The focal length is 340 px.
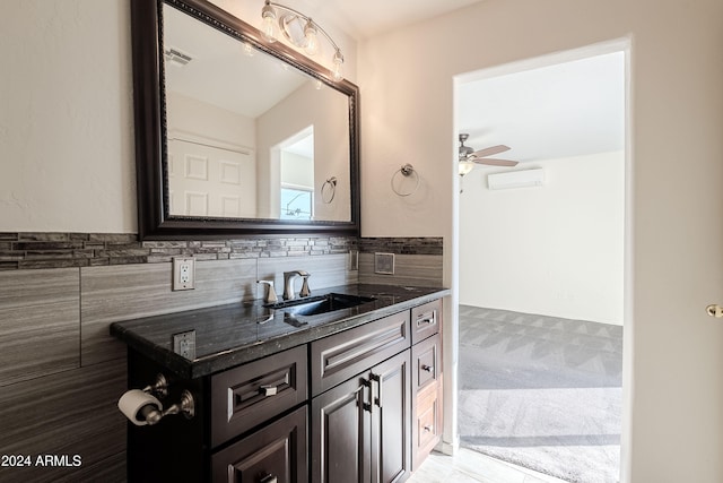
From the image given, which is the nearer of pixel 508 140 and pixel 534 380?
pixel 534 380

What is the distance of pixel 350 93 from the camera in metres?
2.08

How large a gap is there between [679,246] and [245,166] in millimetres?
1851

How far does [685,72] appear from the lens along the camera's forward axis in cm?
135

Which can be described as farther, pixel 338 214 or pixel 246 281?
pixel 338 214

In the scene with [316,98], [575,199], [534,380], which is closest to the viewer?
[316,98]

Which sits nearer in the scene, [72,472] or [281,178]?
[72,472]

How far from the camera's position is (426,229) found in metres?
1.95

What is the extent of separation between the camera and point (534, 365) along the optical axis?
3.05 m

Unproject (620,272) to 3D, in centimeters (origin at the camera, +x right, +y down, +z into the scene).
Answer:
(346, 41, 449)

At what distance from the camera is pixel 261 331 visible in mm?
1016

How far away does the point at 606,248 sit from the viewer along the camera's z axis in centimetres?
457

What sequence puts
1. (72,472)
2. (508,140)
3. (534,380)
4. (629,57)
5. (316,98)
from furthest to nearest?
(508,140), (534,380), (316,98), (629,57), (72,472)

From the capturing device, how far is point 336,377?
1148mm

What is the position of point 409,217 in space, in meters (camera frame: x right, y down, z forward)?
(0.29, -0.14, 2.01)

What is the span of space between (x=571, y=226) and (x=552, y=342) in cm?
190

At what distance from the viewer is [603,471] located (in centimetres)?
172

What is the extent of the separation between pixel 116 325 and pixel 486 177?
17.8 feet

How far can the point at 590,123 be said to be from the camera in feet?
11.1

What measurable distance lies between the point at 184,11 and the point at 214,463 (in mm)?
1522

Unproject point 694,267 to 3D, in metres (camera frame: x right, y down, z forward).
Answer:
(1.33, 0.10, 1.34)

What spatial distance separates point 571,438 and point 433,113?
207 cm

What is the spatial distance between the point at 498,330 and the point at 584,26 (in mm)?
3452
